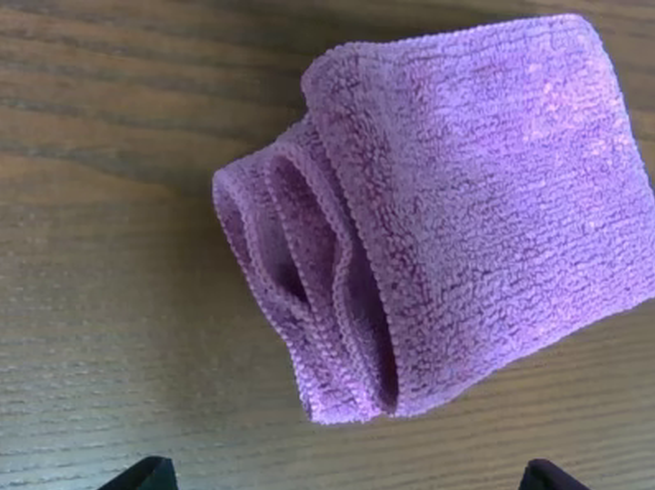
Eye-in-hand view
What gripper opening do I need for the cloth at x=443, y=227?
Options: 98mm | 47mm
98mm
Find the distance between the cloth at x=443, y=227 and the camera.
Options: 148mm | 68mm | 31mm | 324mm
148mm
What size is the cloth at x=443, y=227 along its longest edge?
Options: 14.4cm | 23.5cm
14.4cm
